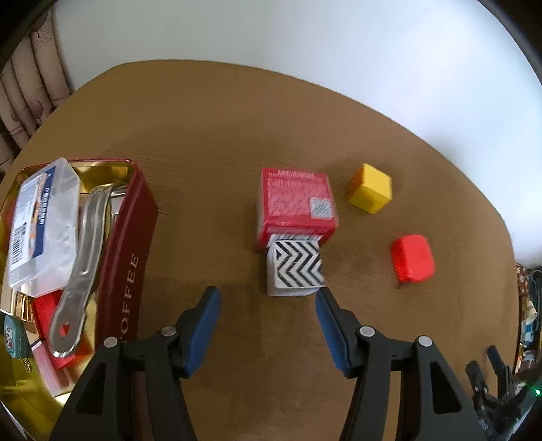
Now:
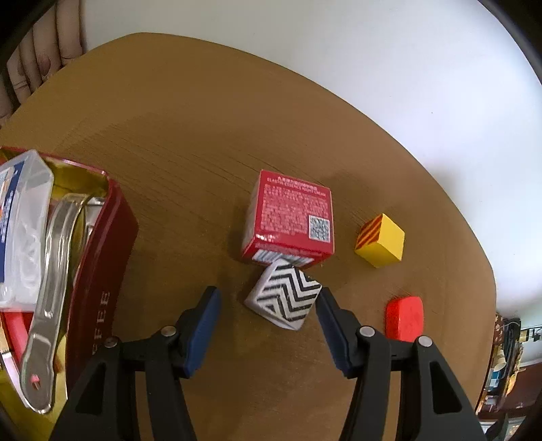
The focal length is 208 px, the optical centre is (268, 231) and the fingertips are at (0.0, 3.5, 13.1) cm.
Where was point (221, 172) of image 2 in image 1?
[224, 160]
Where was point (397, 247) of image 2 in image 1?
[385, 187]
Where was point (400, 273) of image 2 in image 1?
[398, 217]
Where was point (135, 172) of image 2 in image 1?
[151, 169]
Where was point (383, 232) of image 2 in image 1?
[367, 177]
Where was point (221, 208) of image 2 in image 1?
[229, 189]
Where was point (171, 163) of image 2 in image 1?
[180, 159]
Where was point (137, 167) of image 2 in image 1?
[151, 166]
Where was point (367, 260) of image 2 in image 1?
[361, 207]
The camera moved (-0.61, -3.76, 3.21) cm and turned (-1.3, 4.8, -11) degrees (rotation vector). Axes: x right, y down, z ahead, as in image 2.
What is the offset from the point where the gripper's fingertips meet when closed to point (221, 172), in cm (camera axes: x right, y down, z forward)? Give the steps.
Match in image 1: (224, 160)
Lens distortion: too large to triangulate
Depth by eye ~ 16.1 cm
Right of the camera ~ -3.8 cm
Down from the camera ~ -4.8 cm
From the fingertips = (right, down, depth) - fingertips = (-3.8, -4.8, 16.1) - (0.0, 3.5, 13.1) = (-3.8, -8.3, 3.0) cm
If I closed now, would that point be between the fingertips? no
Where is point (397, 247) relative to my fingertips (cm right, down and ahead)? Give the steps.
Match in image 1: (385, 187)
Lens distortion: too large to triangulate
Depth by eye ~ 15.6 cm
Right of the camera ~ 11.4 cm
Down from the camera ~ 1.4 cm
From the fingertips = (right, down, depth) - fingertips = (11.4, 1.4, 15.6) - (0.0, 3.5, 13.1) = (11.4, -2.1, 2.5) cm
If I closed now, would that point be between the fingertips? no
